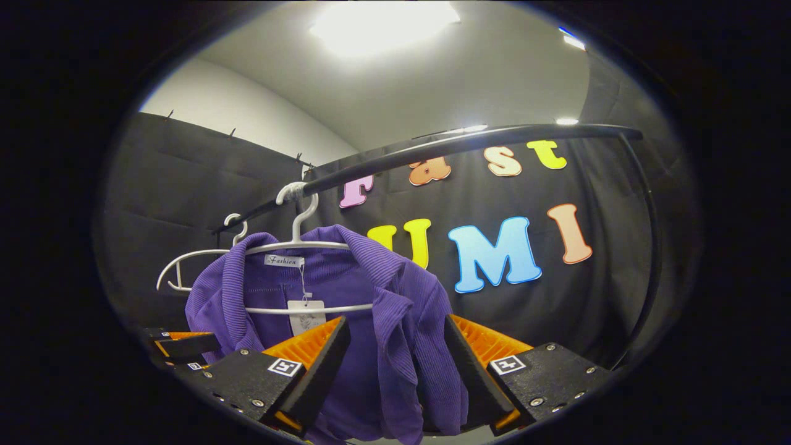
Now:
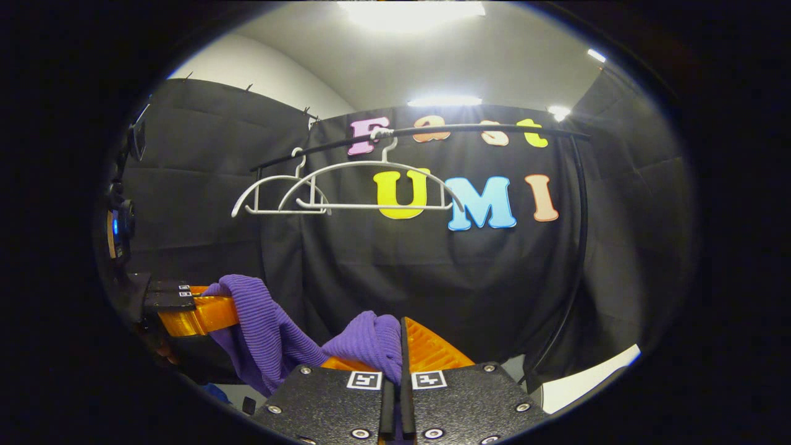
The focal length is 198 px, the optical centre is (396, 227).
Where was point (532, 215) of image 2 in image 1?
[561, 258]
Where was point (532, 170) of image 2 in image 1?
[555, 201]
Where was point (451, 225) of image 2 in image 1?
[459, 287]
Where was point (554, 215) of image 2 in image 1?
[586, 252]
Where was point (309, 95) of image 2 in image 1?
[306, 140]
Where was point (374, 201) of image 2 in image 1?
hidden
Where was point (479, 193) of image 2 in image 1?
[493, 242]
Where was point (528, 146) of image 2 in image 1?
[544, 170]
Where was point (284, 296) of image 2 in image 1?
hidden
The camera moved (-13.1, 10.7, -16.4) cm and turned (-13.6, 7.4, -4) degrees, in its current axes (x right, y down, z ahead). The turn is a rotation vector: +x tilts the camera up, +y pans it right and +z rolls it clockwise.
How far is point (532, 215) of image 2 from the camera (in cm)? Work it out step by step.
Match in image 1: (561, 258)
Lens distortion: too large to triangulate
Depth by eye ~ 85.3 cm
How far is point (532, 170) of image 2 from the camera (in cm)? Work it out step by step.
Match in image 1: (555, 201)
Lens distortion: too large to triangulate
Depth by eye ~ 87.9 cm
